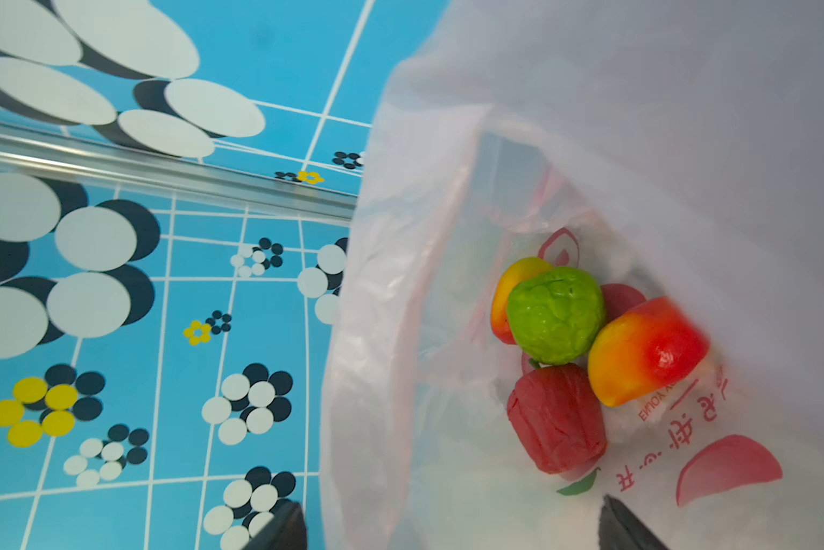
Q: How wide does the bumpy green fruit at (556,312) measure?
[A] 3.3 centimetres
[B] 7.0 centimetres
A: B
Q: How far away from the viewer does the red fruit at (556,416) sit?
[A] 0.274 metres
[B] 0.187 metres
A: A
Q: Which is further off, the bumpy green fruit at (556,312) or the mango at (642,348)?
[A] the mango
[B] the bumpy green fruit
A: B
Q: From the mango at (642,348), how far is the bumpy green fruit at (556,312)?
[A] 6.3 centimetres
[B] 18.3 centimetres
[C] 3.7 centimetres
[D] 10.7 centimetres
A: A
